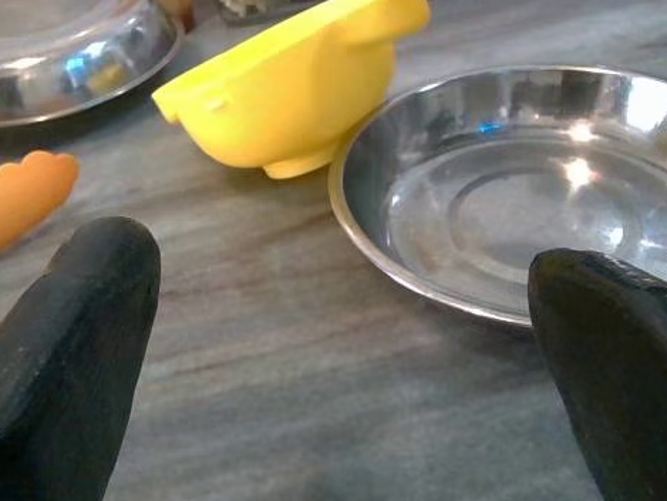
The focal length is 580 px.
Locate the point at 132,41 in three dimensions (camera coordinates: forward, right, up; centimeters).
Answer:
(35.3, -12.7, 13.2)

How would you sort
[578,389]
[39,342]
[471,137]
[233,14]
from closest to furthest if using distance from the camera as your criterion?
[39,342] → [578,389] → [471,137] → [233,14]

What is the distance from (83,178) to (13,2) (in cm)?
17.3

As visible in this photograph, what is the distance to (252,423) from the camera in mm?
182

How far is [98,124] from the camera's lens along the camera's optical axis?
1.163 ft

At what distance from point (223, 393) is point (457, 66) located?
245 mm

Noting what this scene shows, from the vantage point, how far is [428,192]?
247mm

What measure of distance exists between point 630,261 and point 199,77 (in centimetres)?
20.0

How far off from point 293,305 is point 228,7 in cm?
31.5

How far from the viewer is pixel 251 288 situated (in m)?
0.23

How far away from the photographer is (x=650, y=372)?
7.1 cm

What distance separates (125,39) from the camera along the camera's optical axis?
1.149 feet

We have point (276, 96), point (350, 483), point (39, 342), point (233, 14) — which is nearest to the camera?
point (39, 342)

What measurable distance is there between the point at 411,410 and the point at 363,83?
13.1 cm

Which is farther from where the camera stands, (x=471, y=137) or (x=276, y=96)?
(x=471, y=137)

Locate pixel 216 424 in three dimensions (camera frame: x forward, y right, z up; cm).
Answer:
(18.4, -3.7, -5.5)

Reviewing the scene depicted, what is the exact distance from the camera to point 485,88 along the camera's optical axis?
0.27m

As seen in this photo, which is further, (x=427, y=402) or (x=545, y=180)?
(x=545, y=180)

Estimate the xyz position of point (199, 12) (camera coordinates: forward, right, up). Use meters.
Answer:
(0.489, -0.116, 0.209)

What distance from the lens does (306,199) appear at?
10.27 inches

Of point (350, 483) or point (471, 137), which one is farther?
point (471, 137)

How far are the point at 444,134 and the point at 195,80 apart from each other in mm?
119

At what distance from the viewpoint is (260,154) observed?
24.1cm
